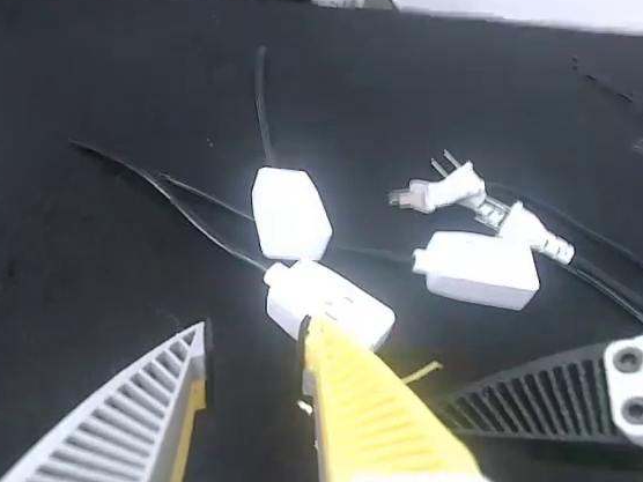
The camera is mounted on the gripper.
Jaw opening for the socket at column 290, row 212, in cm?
3.4 centimetres
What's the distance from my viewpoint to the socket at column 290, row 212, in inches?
9.3 inches
